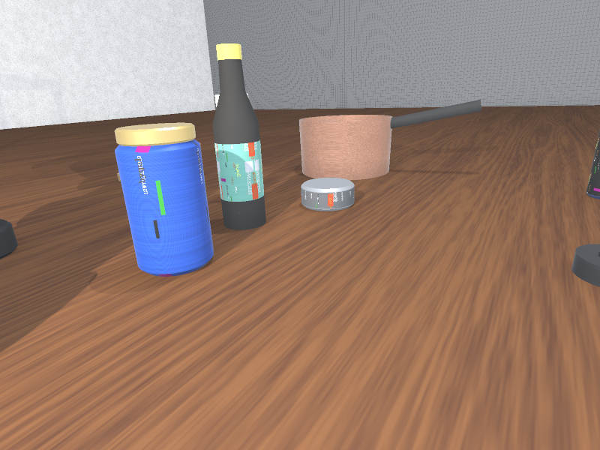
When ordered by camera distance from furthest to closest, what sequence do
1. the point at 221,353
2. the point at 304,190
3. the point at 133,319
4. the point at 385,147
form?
1. the point at 385,147
2. the point at 304,190
3. the point at 133,319
4. the point at 221,353

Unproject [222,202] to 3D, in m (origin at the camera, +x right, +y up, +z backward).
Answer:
(-0.106, 0.031, -0.514)

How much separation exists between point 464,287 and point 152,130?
31.6cm

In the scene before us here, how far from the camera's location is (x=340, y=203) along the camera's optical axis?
57.1 cm

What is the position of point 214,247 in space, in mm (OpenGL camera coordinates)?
(-104, -27, -459)

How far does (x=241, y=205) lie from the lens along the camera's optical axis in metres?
0.501

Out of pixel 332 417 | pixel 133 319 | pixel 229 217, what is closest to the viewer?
pixel 332 417

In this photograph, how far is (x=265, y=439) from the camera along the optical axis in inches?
7.95

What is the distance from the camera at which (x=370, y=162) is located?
29.98 inches

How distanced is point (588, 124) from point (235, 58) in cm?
163.2

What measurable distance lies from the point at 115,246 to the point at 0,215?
30.6 cm

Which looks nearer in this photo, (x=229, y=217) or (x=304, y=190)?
(x=229, y=217)

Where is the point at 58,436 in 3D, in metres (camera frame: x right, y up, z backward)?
(-0.134, -0.117, -0.209)

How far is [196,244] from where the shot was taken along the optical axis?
38.7 cm

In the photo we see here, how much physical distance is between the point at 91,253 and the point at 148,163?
0.182 m

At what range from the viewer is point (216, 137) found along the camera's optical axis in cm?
48.2

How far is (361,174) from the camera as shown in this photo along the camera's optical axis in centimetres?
76.4

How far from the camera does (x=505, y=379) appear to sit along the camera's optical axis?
9.28 inches

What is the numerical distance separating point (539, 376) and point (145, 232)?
1.117 feet

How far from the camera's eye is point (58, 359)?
271 millimetres

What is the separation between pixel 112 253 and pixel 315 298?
26.9cm

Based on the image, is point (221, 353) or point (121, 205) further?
point (121, 205)
